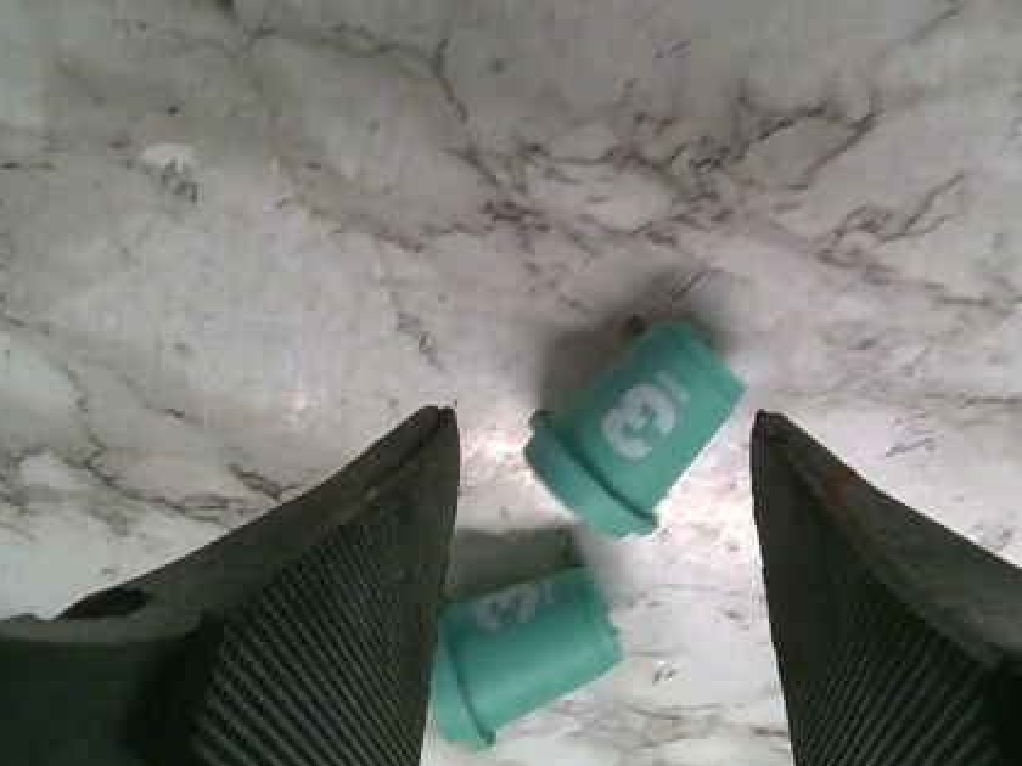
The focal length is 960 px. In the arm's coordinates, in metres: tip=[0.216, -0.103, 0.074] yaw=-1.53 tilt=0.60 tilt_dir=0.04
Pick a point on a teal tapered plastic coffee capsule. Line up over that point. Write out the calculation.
Teal tapered plastic coffee capsule: at (609, 451)
Where the gripper would land: (584, 307)
Offset right in the image: about 0.005 m
Offset up in the image: about -0.025 m
Image right, in the arm's axes = (cos(yaw), sin(yaw)) = (cos(-1.53), sin(-1.53)) = (0.041, -0.999)
Image up, in the arm's axes = (-sin(yaw), cos(yaw)) = (0.999, 0.041)
Move = offset right * image right + offset up * image up = 0.005 * (0.041, -0.999) + (-0.025) * (0.999, 0.041) = (-0.025, -0.006) m
Goal = tip + move = (0.216, -0.103) + (-0.025, -0.006) = (0.191, -0.109) m
Distance to move = sqrt((-0.025)^2 + (-0.006)^2) = 0.026 m
Lined up before the move (within 0.02 m)? 0.026 >= 0.02, so no
